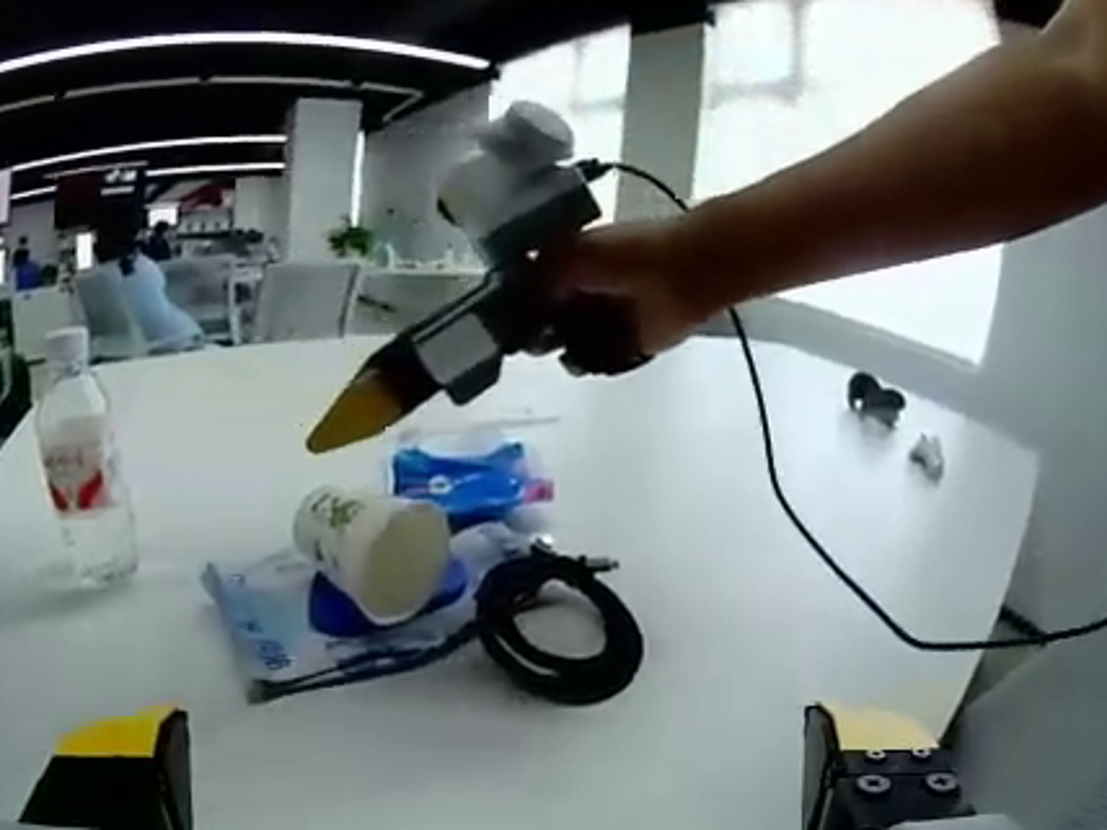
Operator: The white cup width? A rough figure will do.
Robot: roughly 7 cm
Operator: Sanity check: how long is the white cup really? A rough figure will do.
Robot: I'd guess 9 cm.
